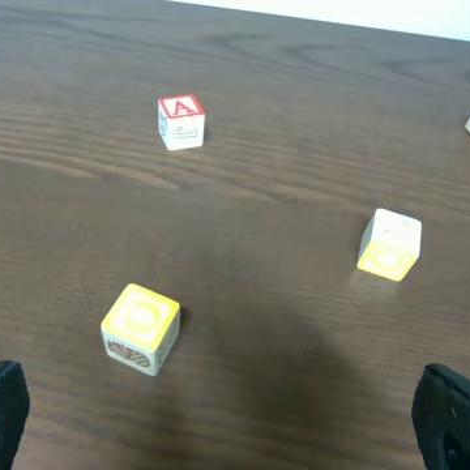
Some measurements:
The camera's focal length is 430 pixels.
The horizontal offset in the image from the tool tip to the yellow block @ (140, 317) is 0.037 m to the left.
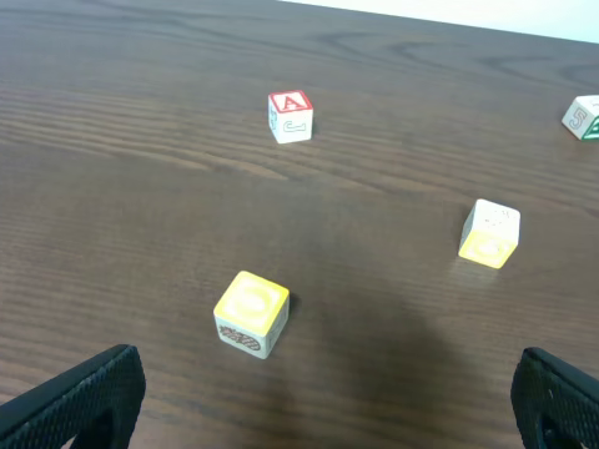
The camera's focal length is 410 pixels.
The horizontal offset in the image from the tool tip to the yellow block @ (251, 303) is 0.037 m to the left.
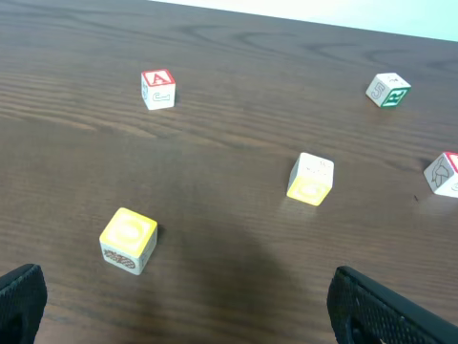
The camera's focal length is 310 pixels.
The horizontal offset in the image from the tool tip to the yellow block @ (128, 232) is 0.037 m to the left.
